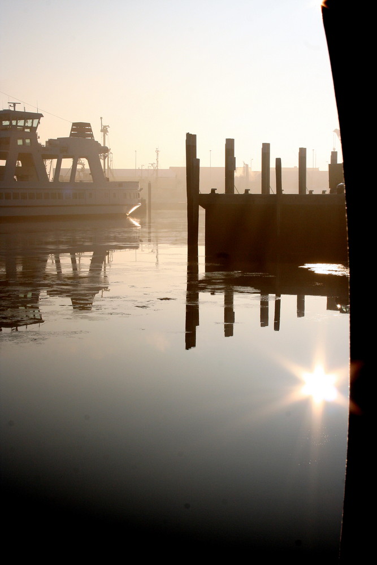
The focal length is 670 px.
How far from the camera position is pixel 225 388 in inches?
255

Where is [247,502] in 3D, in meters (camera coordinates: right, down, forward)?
(0.36, 1.35, 4.09)

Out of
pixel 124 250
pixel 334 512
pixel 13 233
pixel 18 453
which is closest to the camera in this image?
pixel 334 512

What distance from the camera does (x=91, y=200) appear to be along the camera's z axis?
57312 mm

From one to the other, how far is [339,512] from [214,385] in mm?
2684

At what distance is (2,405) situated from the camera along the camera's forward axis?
6004 mm

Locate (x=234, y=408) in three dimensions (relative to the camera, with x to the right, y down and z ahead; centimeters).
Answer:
(40, 111, 589)

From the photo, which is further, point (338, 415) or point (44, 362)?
point (44, 362)

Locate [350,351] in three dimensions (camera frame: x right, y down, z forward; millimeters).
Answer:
(500, 212, 2059)

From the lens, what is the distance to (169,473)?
14.9 ft

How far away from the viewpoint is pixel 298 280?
49.1ft

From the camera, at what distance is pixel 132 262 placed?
20078 mm

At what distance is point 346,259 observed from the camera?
19.5 metres

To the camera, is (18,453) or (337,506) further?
(18,453)

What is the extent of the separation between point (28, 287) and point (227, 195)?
8795 mm

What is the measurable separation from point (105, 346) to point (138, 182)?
187 ft

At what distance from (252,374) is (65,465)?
110 inches

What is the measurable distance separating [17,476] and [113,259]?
1653 centimetres

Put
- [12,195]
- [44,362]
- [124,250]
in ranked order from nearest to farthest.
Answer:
[44,362] → [124,250] → [12,195]

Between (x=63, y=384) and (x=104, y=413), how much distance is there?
1059mm

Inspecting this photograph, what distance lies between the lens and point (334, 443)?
506cm

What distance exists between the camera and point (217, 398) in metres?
6.17

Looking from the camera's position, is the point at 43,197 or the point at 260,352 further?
the point at 43,197
